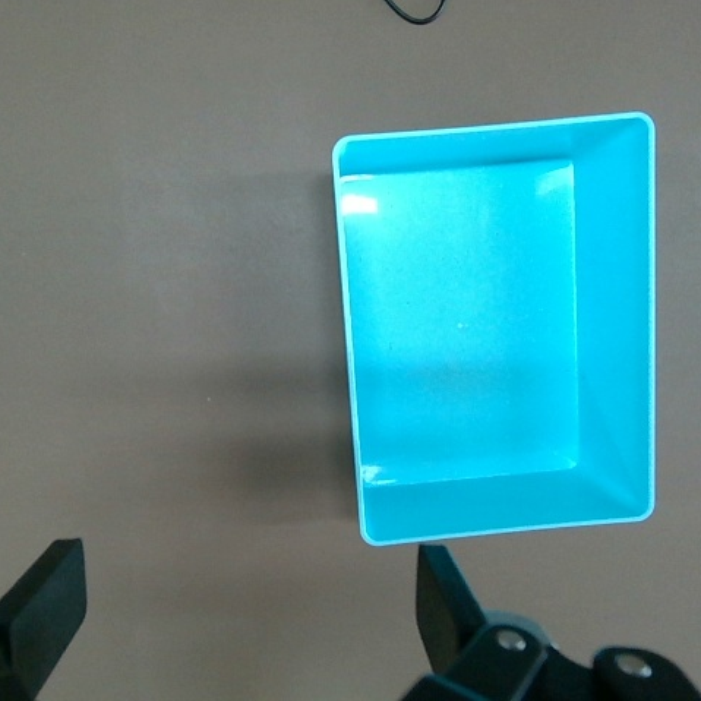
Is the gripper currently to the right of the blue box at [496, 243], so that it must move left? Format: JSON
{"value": false}
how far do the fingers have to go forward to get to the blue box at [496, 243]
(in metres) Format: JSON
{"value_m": 0.378}
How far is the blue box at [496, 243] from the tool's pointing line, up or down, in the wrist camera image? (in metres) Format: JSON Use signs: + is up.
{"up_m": 0.118}
